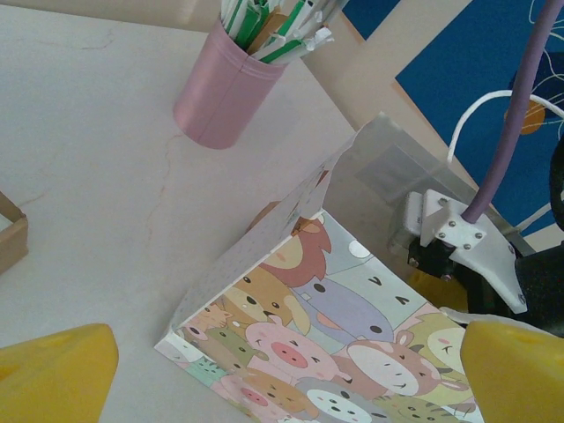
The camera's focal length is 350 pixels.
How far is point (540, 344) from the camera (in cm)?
7.5
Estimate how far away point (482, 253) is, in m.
0.19
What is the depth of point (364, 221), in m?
0.29
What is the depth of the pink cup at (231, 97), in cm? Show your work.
True size ≈ 9.6 cm
Edge pixels: (192, 71), (254, 113)
Apparent size = sqrt((254 - 192)^2 + (113 - 71)^2) = 75 px
Distance from the camera = focal length * true size / apparent size = 350 * 9.6 / 75 = 44.8 cm
